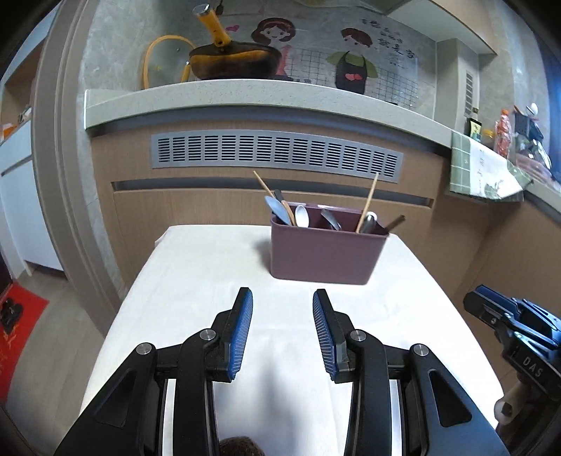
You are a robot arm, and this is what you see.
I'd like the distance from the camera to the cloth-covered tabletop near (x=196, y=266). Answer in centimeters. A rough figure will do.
That's 37 cm.
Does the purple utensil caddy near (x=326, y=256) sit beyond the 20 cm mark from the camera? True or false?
true
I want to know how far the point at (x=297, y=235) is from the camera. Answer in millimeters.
Approximately 314 mm.
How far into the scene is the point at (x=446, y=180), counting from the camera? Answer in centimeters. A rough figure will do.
Estimated at 48 cm.
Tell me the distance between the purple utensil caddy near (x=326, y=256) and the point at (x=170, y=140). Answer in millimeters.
It's about 397 mm.
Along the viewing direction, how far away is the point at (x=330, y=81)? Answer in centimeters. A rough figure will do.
Looks like 79 cm.
